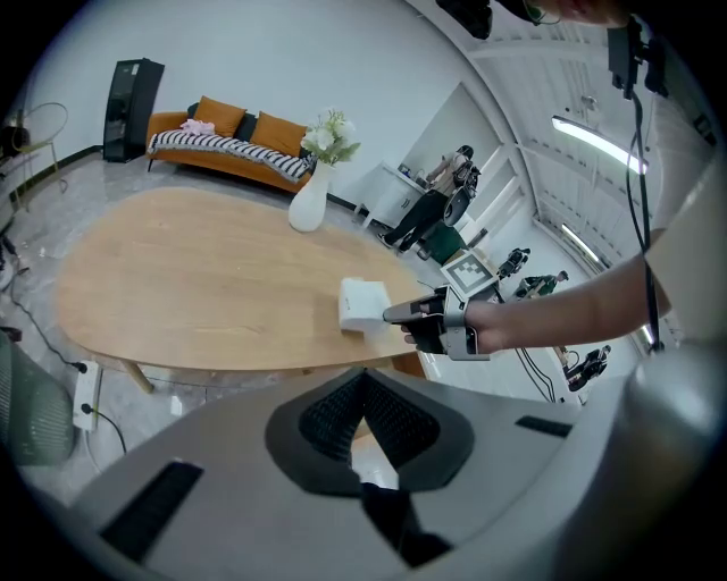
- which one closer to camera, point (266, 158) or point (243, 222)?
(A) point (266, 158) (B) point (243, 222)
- B
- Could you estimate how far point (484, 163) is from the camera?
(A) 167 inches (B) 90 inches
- B
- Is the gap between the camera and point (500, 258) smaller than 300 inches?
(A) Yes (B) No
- A
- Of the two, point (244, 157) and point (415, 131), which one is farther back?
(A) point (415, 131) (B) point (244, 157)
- A
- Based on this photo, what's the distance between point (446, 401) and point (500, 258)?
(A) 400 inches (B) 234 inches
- B
